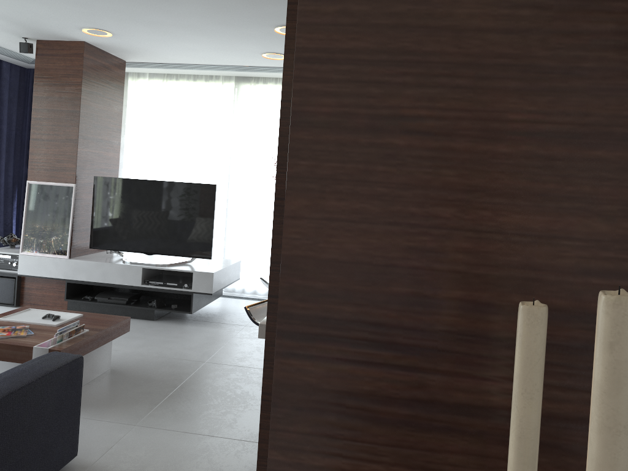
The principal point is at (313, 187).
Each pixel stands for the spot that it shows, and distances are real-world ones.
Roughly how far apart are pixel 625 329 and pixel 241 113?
20.8 ft

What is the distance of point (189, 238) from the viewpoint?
509cm

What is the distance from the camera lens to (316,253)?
492mm

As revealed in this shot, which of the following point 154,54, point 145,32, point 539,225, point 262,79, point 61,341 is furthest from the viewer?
point 262,79

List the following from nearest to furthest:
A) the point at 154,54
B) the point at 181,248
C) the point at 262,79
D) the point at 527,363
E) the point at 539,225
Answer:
the point at 527,363
the point at 539,225
the point at 181,248
the point at 154,54
the point at 262,79

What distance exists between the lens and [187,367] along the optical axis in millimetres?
3838

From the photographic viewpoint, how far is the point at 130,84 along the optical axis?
21.6 ft

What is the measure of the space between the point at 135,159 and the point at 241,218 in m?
1.53

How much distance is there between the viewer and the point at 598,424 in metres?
0.20

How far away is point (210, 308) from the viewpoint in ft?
18.4

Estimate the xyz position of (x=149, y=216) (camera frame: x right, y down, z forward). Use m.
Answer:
(-1.56, 0.28, 5.15)

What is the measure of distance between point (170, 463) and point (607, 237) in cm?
260

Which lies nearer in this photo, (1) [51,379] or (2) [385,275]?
(2) [385,275]

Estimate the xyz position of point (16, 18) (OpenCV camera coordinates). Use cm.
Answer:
(-246, -139, 447)

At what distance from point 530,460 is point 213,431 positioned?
116 inches

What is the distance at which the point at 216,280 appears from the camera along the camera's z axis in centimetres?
492

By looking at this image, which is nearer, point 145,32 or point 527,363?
point 527,363

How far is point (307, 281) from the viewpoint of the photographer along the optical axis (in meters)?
0.49

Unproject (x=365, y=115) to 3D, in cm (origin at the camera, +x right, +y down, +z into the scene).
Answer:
(5, -6, 49)

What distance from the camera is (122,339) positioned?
14.3 ft

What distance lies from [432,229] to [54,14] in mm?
4582

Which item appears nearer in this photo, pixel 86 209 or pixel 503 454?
pixel 503 454

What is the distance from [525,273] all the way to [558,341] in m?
0.06
